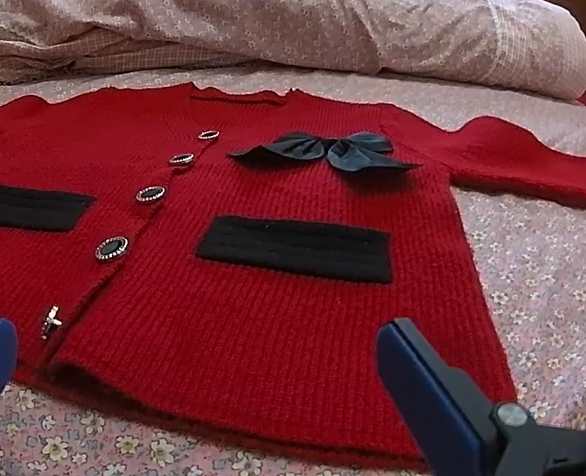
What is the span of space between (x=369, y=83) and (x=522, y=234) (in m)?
0.41

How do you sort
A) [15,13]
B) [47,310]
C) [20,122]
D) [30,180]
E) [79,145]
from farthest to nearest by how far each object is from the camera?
[15,13] → [20,122] → [79,145] → [30,180] → [47,310]

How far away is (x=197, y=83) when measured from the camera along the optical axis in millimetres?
602

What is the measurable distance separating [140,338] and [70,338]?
3.4 centimetres

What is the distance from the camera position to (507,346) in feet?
0.74

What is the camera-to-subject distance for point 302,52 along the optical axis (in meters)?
0.66

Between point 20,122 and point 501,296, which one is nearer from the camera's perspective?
point 501,296

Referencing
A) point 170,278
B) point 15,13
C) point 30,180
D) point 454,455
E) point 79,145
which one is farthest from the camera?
point 15,13

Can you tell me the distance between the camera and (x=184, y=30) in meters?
0.60

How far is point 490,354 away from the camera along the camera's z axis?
20.5 centimetres

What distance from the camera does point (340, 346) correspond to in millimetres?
212

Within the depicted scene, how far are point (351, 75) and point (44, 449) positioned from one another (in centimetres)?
67.2

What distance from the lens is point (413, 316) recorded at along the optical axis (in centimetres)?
23.1

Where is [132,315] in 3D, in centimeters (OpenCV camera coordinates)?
(-7.9, 4.0, 20.6)

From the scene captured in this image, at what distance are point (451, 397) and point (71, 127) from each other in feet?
1.51

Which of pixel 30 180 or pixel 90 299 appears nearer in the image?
pixel 90 299

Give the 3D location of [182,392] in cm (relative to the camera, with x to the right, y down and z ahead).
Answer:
(-4.6, 6.9, 17.9)

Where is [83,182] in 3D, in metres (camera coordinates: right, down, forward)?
(-0.167, -0.044, 0.319)

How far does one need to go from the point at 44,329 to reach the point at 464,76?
2.449 ft

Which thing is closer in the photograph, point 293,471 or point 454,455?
point 454,455

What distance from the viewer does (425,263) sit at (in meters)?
0.27

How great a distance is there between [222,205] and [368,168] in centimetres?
12.0

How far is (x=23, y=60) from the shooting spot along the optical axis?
23.93 inches
